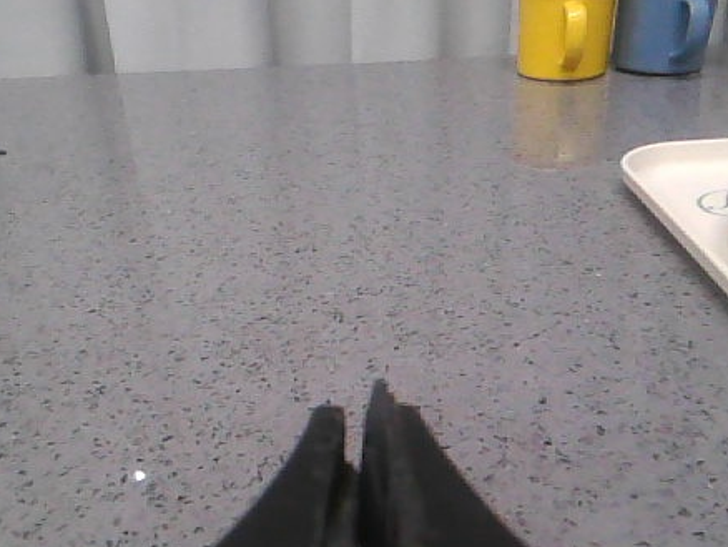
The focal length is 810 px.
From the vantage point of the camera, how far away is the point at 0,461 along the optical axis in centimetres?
23.6

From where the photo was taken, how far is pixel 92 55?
0.705 m

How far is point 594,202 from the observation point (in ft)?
1.292

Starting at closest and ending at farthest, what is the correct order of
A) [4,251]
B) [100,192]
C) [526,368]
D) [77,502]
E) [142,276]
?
[77,502] → [526,368] → [142,276] → [4,251] → [100,192]

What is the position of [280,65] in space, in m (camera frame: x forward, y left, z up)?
(0.706, 0.072, 0.179)

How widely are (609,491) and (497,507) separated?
0.029m

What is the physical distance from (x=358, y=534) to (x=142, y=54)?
64.9cm

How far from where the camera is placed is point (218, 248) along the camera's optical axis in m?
0.365

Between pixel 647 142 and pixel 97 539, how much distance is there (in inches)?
15.05

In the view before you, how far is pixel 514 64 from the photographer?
67.2cm

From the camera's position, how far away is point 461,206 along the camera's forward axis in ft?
1.301

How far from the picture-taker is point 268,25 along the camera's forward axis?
0.686 m

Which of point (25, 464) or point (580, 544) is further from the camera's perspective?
point (25, 464)

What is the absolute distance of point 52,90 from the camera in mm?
653

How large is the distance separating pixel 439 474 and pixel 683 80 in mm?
576

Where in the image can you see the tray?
(702, 230)

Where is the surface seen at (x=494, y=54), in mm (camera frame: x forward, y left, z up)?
(707, -113, 190)

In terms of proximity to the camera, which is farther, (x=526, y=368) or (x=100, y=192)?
(x=100, y=192)
